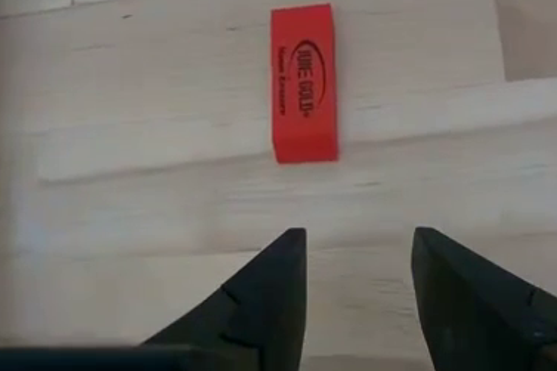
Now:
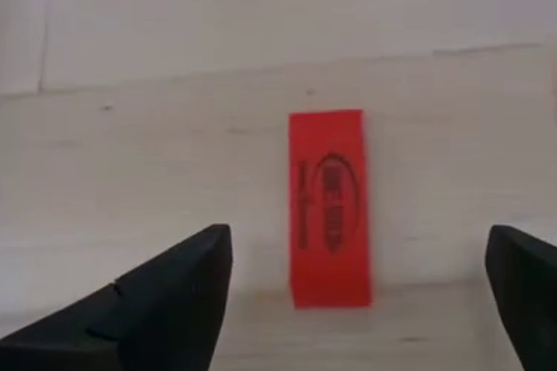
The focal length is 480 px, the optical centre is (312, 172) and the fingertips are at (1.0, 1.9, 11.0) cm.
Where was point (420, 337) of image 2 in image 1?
[378, 182]
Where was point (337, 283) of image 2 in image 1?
[310, 142]
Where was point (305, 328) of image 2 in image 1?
[286, 178]
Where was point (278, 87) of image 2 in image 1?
out of view
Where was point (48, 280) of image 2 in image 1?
[91, 151]
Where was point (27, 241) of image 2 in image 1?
[73, 124]
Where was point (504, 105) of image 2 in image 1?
out of view
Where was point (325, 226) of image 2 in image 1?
[299, 97]
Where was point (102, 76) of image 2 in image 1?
out of view
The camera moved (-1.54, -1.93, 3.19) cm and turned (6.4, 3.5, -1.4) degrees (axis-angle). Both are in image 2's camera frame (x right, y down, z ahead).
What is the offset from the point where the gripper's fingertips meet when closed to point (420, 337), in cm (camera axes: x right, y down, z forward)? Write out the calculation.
Match in image 1: (378, 182)
Lens distortion: small
Without the rotation = (378, 182) rotated by (-6.4, -3.5, 1.4) degrees = (348, 237)
Shift in y = 237 - 337 = -100 px
Pixels from centre = 237 - 172 = 65 px
Depth = (focal length × move down - pixels from centre × move ahead) / shift = (480 × (-1.93) - 65 × 3.19) / (-100) = (-926.4 - 207.35) / (-100) = -1133.75 / (-100) = 11.3 cm
Right of the camera = (x - centre x) × depth / focal length = (420 - 312) × 11.3 / 480 = 2.5 cm
Down from the camera = (y - centre y) × depth / focal length = (337 - 172) × 11.3 / 480 = 3.9 cm
Offset = (right, down, depth) - fingertips = (2.5, 3.9, 11.3) - (1.0, 1.9, 11.0) = (1.5, 2.0, 0.3) cm
Would closing now pinch that exact spot? no
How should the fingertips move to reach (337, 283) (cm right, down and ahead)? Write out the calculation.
Match in image 1: (310, 142)
Lens distortion: small
Without the rotation = (310, 142) rotated by (-6.4, -3.5, 1.4) degrees = (281, 195)
Shift in y = 195 - 283 = -88 px
Pixels from centre = 195 - 172 = 23 px
Depth = (focal length × move down - pixels from centre × move ahead) / shift = (480 × (-1.93) - 23 × 3.19) / (-88) = (-926.4 - 73.37) / (-88) = -999.77 / (-88) = 11.4 cm
Right of the camera = (x - centre x) × depth / focal length = (337 - 312) × 11.4 / 480 = 0.6 cm
Down from the camera = (y - centre y) × depth / focal length = (283 - 172) × 11.4 / 480 = 2.6 cm
Offset = (right, down, depth) - fingertips = (0.6, 2.6, 11.4) - (1.0, 1.9, 11.0) = (-0.4, 0.7, 0.4) cm
Would closing now pinch that exact spot? yes
